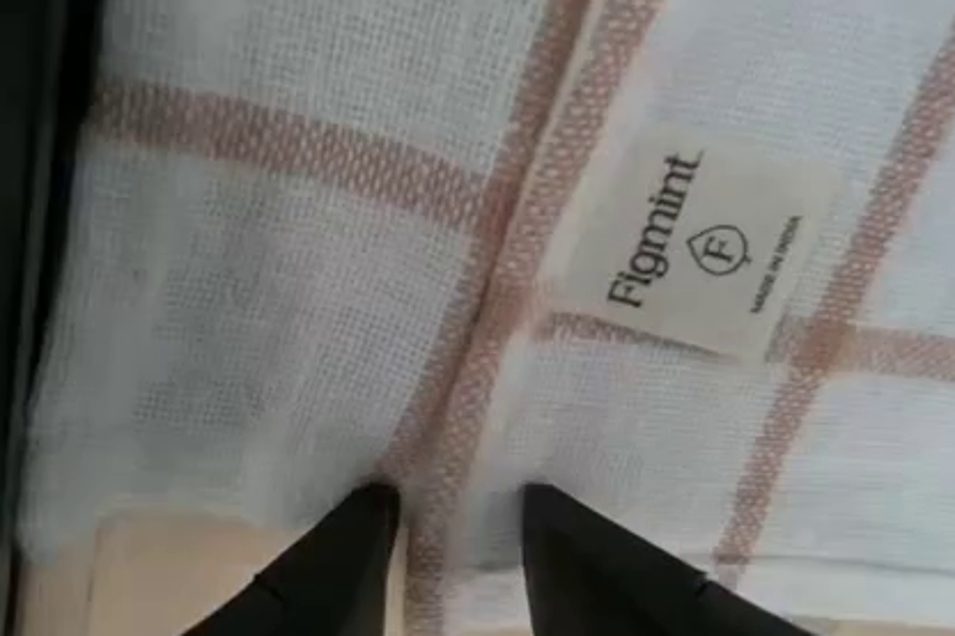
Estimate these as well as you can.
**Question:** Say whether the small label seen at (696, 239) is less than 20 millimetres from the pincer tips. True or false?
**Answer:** False.

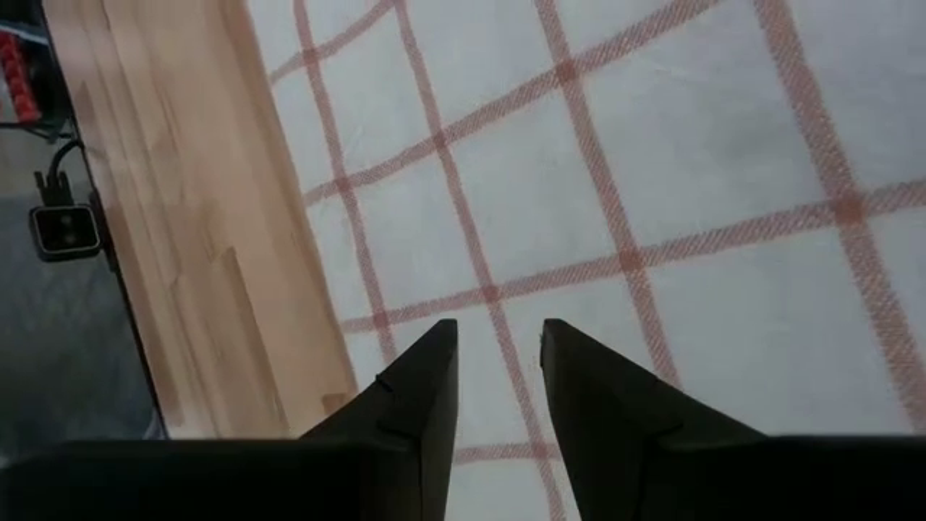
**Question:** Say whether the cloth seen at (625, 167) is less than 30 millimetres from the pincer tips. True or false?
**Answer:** False.

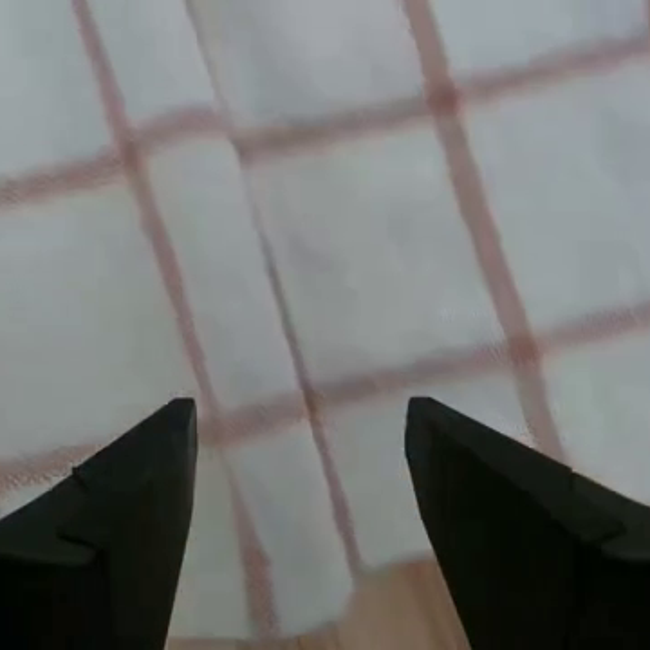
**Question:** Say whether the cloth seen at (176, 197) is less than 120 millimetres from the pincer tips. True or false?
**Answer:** True.

